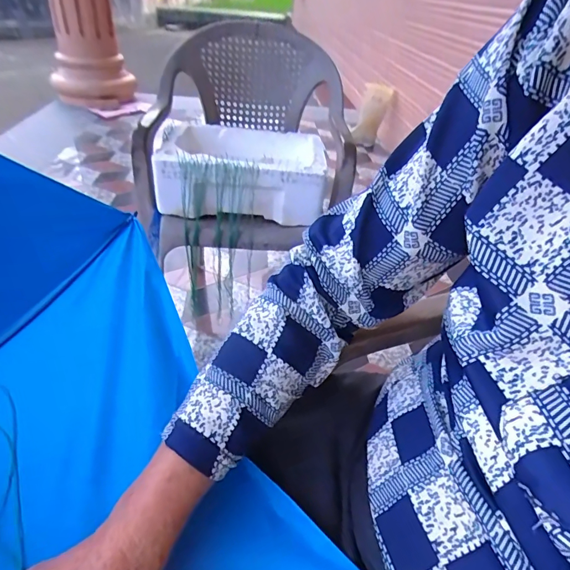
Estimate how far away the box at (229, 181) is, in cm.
102.2
